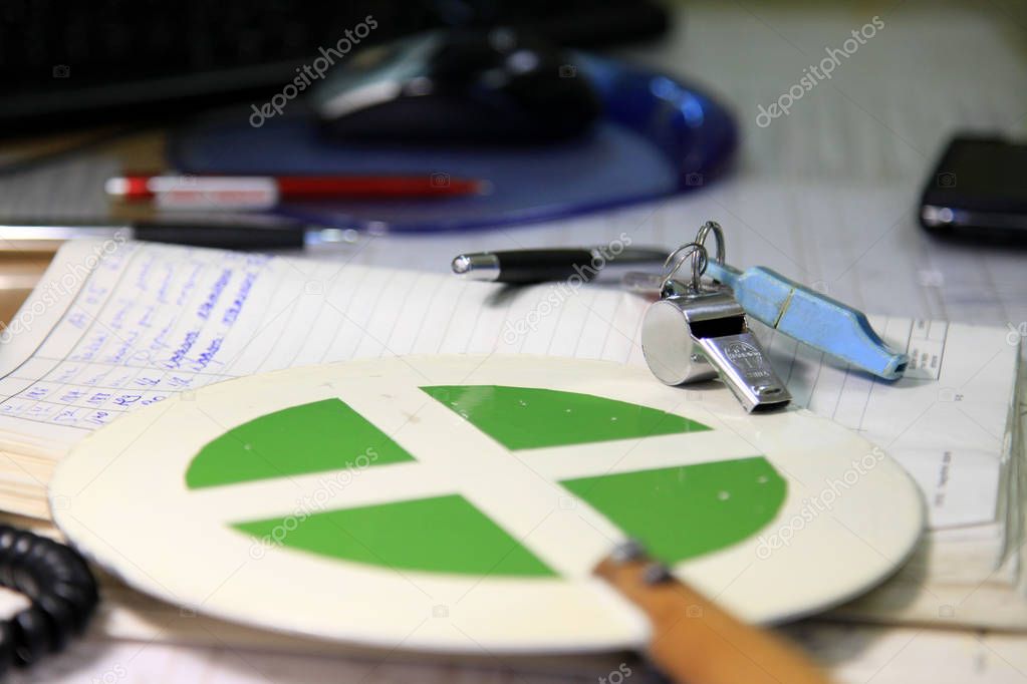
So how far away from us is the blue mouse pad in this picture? 65.5 centimeters
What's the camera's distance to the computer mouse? 67.5 centimeters
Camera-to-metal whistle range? 45.4 centimeters
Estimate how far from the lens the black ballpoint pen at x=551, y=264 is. 51.9 centimeters
